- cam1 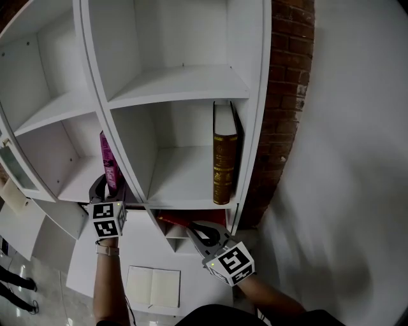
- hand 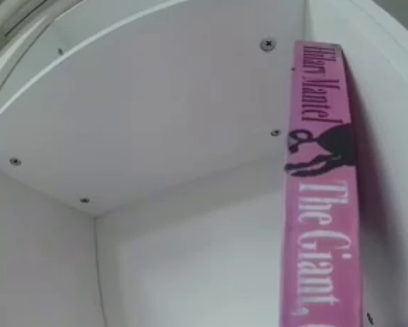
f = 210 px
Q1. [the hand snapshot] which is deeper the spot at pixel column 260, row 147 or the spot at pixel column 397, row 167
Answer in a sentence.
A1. The spot at pixel column 260, row 147 is further away.

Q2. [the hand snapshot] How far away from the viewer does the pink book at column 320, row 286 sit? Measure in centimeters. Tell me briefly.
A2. 5.6 cm, roughly.

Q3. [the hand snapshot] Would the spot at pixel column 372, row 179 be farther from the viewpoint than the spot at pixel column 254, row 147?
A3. no

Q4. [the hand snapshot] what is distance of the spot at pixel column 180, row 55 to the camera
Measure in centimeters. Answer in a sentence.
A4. That's 21.2 cm.

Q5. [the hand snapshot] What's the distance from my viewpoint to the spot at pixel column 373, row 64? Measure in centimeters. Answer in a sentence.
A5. The spot at pixel column 373, row 64 sits about 8.8 cm away.

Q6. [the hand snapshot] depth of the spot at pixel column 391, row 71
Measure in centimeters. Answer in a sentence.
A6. I'd say 7.4 cm.

